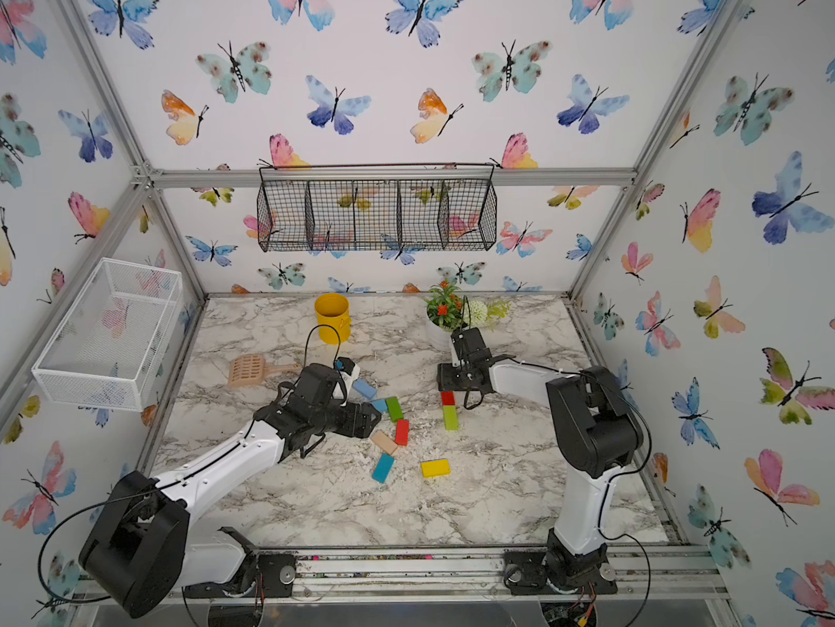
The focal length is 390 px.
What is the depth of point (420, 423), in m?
0.96
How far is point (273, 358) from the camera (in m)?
1.08
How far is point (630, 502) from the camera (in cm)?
84.6
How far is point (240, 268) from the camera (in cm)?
120.3
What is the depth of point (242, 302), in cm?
122.6
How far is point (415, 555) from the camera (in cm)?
78.4
